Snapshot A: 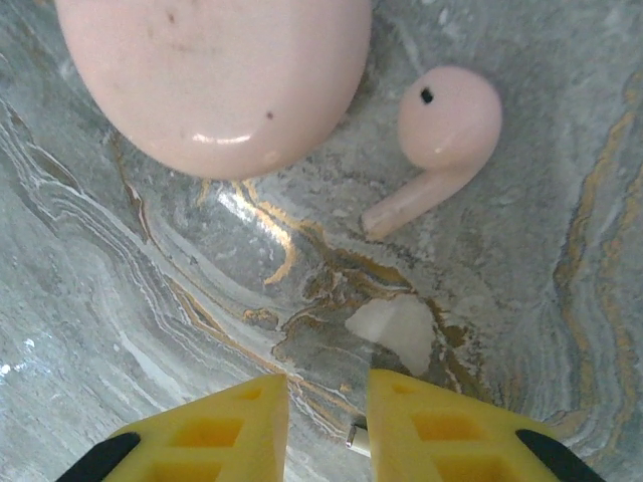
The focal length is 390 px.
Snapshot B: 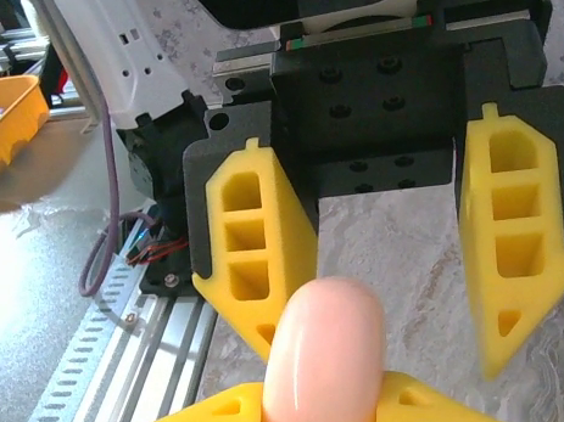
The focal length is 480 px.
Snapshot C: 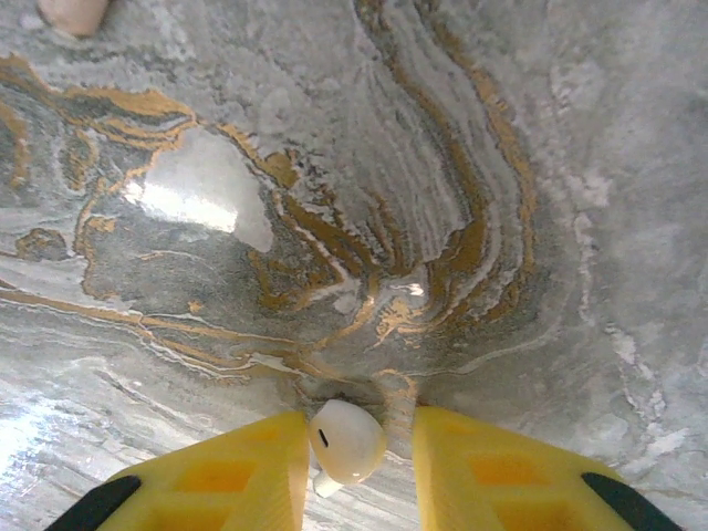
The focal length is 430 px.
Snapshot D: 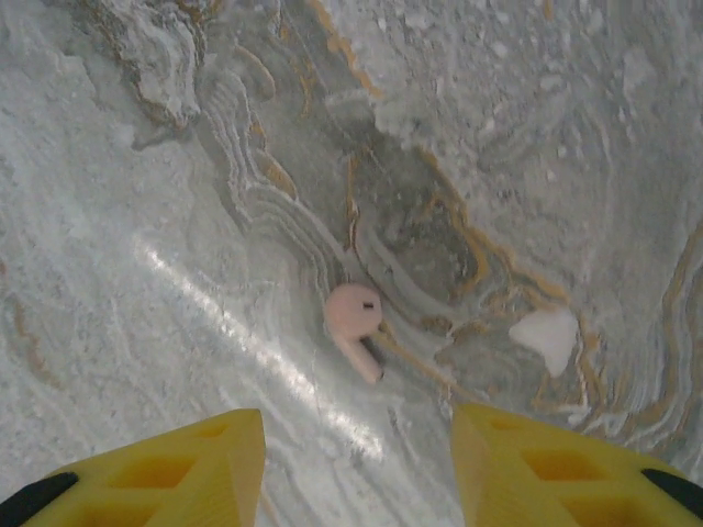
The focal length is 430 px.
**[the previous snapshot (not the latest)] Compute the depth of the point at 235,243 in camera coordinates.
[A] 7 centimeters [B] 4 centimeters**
A

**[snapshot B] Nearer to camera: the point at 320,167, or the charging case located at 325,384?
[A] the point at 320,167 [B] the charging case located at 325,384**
B

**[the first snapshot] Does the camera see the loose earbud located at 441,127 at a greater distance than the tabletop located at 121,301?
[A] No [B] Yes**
A

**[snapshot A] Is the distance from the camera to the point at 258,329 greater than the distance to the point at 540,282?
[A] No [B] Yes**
B

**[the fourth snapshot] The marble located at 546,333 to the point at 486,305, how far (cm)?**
2 centimeters

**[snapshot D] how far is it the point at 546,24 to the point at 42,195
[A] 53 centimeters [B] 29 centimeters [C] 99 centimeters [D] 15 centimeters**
D

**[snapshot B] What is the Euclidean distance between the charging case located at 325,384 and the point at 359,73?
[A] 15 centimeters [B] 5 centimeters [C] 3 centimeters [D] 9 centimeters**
D

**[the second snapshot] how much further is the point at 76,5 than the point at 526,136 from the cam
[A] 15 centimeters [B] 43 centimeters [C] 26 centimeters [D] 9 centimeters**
C

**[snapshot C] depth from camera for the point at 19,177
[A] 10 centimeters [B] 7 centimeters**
B

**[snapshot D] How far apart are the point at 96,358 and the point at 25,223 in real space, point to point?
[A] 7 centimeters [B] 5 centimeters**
B

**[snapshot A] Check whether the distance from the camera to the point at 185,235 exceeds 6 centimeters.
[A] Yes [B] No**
A

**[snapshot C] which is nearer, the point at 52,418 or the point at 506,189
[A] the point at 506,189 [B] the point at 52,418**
A

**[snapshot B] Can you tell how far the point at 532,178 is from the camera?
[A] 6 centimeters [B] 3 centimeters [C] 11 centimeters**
C

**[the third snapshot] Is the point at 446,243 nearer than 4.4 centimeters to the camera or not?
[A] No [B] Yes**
A

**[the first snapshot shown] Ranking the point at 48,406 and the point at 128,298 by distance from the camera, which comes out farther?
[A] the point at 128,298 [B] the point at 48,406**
B

